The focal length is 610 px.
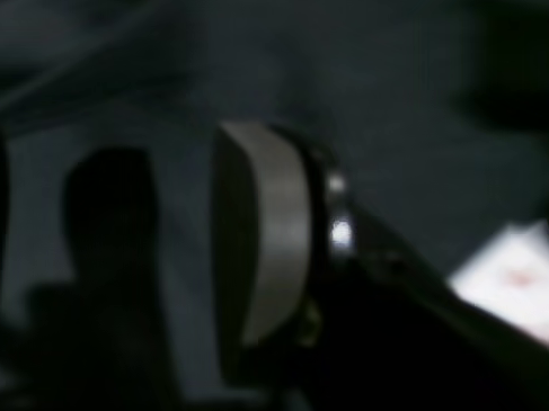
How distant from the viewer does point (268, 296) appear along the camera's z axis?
0.285 feet

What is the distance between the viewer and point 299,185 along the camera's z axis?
88 millimetres

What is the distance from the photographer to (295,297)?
8.7 centimetres

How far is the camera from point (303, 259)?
0.09 metres

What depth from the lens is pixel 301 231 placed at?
0.283 feet
